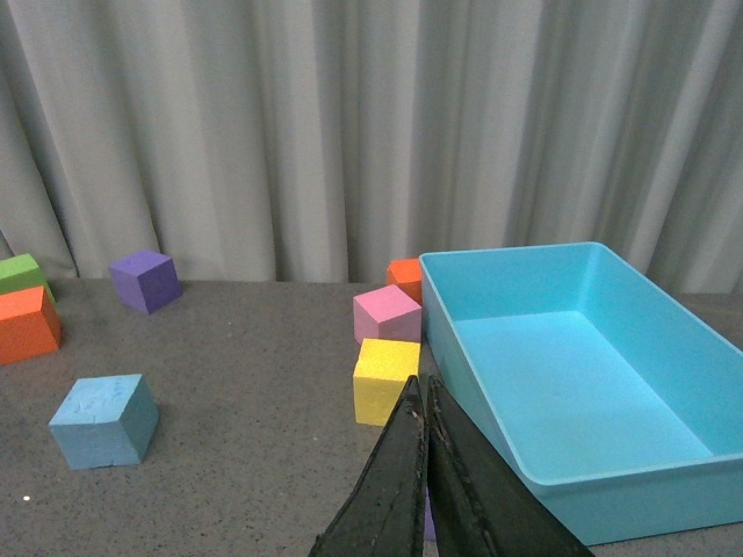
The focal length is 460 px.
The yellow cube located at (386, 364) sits 43.5 centimetres from the camera.
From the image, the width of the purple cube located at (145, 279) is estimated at 8.5 centimetres.
